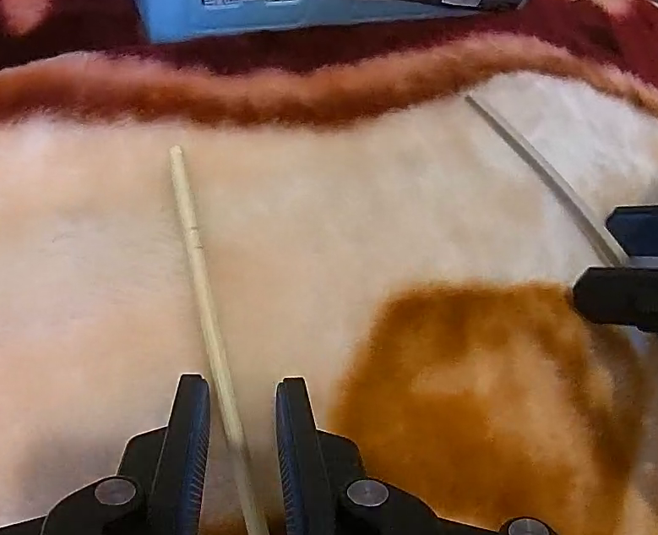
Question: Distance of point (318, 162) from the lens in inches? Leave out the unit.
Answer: 6.0

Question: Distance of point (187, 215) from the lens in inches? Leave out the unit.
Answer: 5.4

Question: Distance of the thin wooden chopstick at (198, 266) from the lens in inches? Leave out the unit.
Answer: 5.2

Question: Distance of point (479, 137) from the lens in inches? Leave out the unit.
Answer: 6.8

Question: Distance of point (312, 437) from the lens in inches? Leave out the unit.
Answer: 3.7

